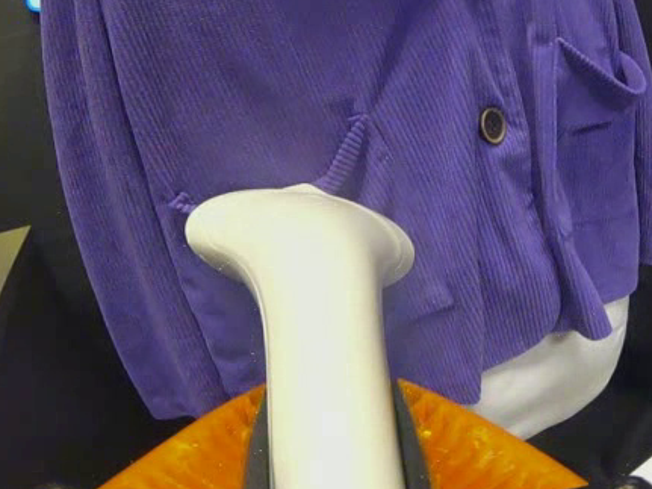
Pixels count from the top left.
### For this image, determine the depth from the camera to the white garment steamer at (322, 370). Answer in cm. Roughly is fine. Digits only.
13

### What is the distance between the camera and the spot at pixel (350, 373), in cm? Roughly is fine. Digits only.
13

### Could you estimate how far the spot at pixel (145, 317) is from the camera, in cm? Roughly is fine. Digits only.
32

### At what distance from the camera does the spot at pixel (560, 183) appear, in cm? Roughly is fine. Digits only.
29

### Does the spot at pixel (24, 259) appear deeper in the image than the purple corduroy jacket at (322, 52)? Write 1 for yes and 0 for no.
1

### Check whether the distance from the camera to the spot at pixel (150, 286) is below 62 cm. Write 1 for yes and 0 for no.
1

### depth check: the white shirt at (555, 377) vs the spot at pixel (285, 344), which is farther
white shirt at (555, 377)

